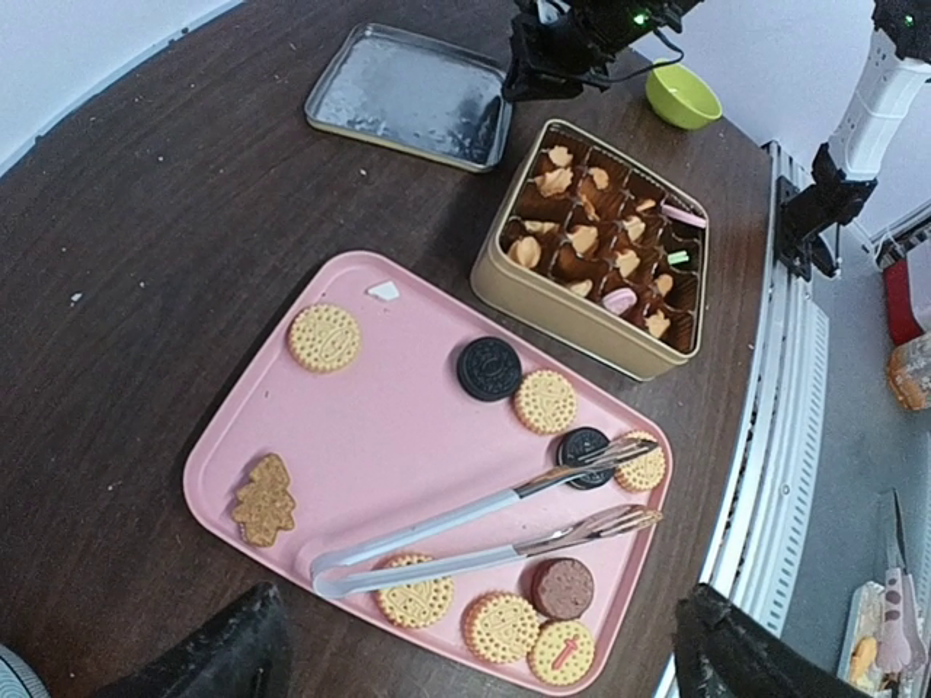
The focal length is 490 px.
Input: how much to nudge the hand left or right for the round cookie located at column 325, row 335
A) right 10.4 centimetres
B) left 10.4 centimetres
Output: B)
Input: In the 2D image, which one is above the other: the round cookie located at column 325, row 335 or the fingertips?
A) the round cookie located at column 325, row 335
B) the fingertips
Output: A)
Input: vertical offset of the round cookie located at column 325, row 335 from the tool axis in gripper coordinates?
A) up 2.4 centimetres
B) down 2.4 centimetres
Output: B)
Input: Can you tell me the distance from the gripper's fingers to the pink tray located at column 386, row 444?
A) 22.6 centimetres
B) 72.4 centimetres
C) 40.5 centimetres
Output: A)
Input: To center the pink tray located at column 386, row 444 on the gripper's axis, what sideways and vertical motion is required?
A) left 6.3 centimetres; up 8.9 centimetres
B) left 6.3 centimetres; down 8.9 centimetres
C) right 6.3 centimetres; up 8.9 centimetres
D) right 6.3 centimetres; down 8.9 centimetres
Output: B)
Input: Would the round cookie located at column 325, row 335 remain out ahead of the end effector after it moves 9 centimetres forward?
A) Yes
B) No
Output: A)
